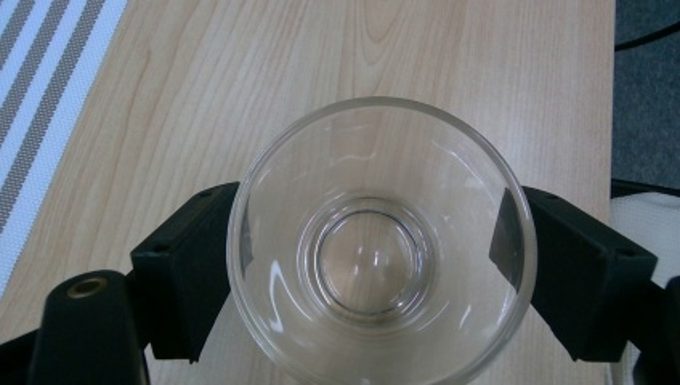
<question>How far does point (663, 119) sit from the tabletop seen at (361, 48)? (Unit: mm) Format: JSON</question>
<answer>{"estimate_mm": 1023}</answer>
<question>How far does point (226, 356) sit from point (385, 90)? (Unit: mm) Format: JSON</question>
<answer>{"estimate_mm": 155}</answer>
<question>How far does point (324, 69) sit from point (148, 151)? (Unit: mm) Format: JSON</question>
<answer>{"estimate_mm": 107}</answer>
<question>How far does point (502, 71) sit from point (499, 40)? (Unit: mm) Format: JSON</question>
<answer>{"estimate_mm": 19}</answer>
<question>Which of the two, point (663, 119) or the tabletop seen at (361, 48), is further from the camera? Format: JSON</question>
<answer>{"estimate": "point (663, 119)"}</answer>
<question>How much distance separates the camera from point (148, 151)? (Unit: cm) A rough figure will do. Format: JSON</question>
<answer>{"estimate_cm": 19}</answer>
